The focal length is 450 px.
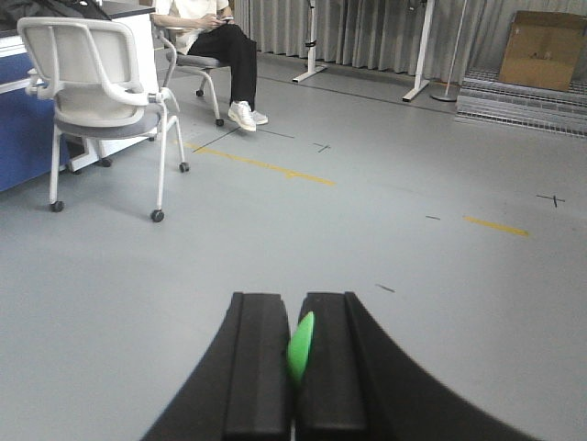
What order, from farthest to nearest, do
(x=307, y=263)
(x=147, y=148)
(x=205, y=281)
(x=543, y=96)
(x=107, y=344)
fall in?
(x=543, y=96)
(x=147, y=148)
(x=307, y=263)
(x=205, y=281)
(x=107, y=344)

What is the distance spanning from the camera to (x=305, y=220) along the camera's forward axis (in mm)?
2125

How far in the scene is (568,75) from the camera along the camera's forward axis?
3332mm

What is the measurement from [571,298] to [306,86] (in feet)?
9.407

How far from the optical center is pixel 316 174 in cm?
254.6

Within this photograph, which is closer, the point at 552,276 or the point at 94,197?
the point at 552,276

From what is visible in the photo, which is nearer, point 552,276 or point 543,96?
point 552,276

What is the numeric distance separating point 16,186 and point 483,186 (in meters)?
2.431

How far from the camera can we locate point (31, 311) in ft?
5.082

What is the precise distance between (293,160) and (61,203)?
124.7 centimetres

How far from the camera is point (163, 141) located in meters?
2.053

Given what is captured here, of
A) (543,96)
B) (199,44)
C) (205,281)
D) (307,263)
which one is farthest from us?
(543,96)

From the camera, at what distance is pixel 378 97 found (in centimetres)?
382.0

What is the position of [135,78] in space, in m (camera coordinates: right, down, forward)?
(-0.621, -0.501, 1.795)

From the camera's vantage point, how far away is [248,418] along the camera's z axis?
77mm

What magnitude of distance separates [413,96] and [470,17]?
2.912 feet

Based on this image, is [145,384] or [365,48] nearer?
[145,384]

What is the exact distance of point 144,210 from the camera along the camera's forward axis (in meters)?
2.146

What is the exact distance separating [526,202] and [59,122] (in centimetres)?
225.4

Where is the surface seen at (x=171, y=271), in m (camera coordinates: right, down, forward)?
(-0.469, 0.255, 1.761)

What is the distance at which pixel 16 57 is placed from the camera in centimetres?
195.6

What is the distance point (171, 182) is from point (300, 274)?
3.268 ft

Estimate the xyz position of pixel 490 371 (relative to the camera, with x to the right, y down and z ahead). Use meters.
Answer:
(0.607, 0.511, 1.406)
